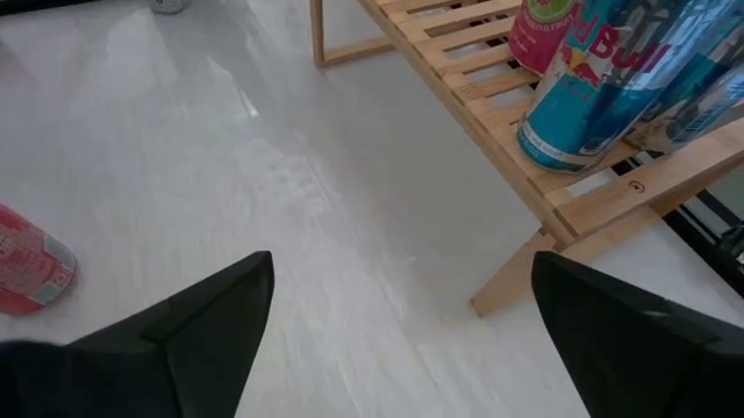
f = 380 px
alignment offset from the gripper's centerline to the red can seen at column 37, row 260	left 0.271 m and down 0.086 m
